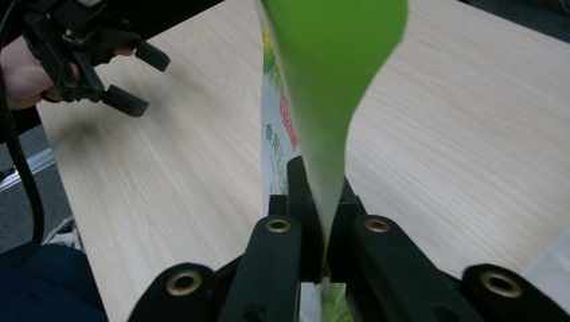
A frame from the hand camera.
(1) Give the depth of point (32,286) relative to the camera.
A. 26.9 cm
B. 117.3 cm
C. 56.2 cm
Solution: A
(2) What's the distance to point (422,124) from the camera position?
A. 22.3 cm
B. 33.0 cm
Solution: B
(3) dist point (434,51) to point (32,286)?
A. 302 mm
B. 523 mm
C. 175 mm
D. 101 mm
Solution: B
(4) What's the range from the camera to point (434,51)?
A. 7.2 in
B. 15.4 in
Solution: B
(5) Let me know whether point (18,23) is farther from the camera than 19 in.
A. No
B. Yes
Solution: A
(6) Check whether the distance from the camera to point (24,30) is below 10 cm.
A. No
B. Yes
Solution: A
